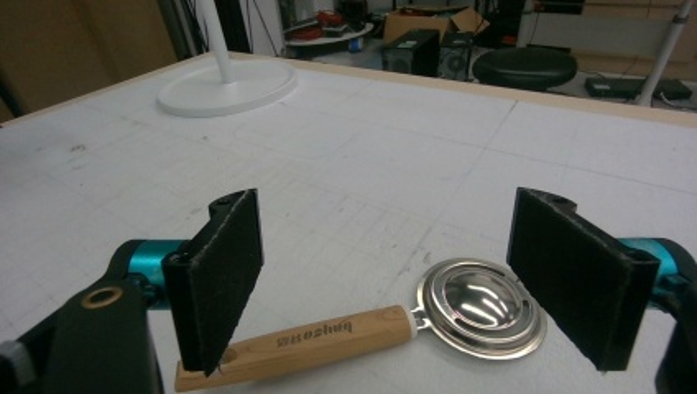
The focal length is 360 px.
**Question:** Checking: how far is the light wooden handle seen at 370,334 from point 255,309?
**Answer:** ~79 millimetres

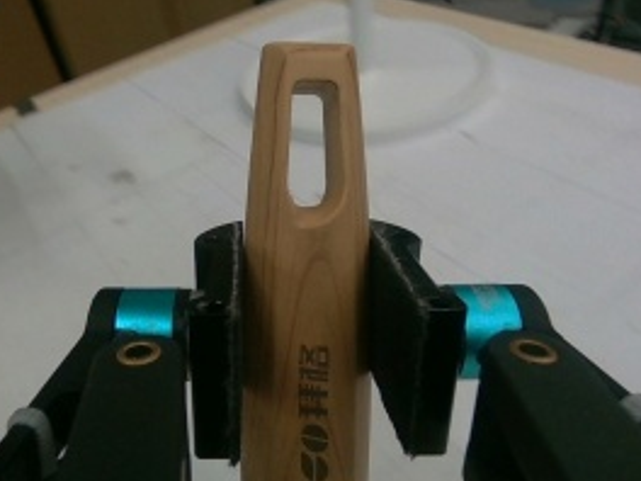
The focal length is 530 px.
**Question:** Checking: how far is point 508,314 from point 447,74?
**Answer:** ~391 millimetres

